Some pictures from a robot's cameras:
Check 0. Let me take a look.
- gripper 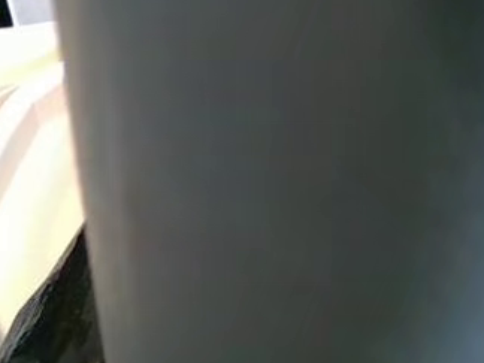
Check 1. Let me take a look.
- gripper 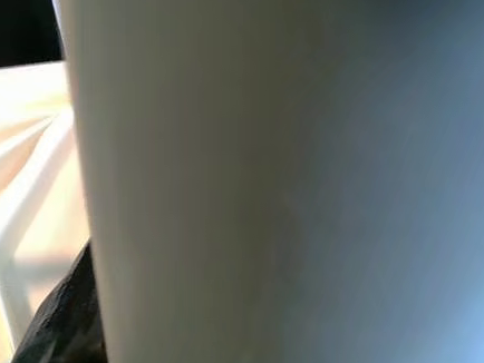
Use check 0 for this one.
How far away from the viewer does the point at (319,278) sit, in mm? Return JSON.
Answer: {"result_mm": 57}
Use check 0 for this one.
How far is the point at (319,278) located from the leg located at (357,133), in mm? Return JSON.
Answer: {"result_mm": 15}
